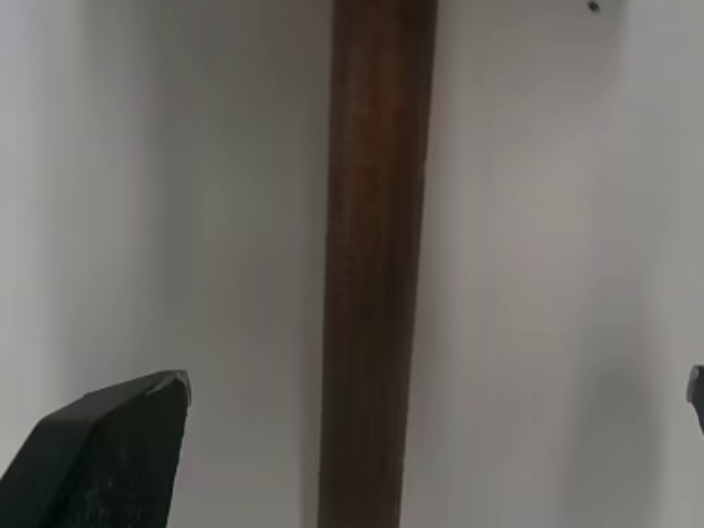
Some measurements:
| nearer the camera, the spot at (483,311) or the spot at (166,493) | The spot at (166,493) |
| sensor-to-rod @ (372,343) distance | 8.8 centimeters |
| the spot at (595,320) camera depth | 13.0 centimeters |
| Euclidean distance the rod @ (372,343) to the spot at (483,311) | 5.0 centimeters |
